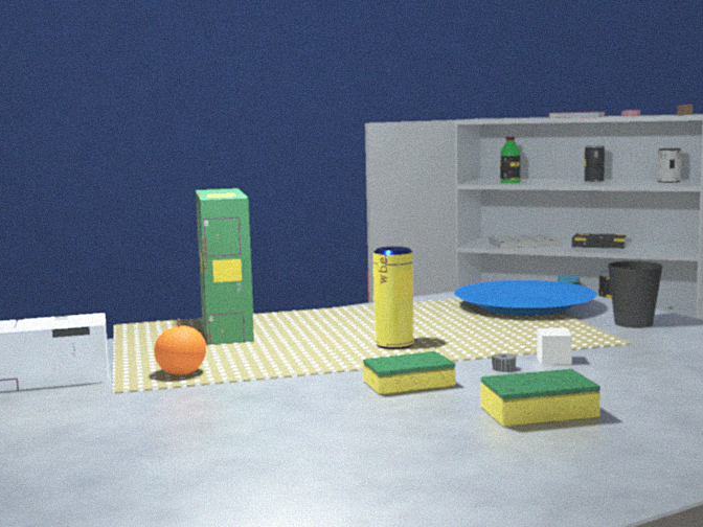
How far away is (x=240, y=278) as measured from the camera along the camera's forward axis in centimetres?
127.8

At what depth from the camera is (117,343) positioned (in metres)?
1.31

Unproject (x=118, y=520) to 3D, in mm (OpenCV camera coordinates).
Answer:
(-187, 206, 739)

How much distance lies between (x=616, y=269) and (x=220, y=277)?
566mm

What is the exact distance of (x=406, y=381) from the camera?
1.05 metres

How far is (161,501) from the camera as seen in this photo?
0.77 metres

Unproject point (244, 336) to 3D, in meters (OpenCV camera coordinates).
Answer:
(-0.150, 0.102, 1.291)

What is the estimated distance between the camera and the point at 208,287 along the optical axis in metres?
1.27

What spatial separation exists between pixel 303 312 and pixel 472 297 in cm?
27.7

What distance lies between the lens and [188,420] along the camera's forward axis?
3.201ft

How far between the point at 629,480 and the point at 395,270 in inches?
19.46

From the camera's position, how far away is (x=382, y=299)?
4.020 ft

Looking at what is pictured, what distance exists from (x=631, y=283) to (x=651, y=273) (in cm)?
3.1

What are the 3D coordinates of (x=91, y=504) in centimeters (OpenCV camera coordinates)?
(-21.7, 20.2, 77.0)

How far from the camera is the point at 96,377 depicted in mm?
1123

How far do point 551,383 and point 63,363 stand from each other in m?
0.58

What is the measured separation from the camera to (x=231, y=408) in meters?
1.01
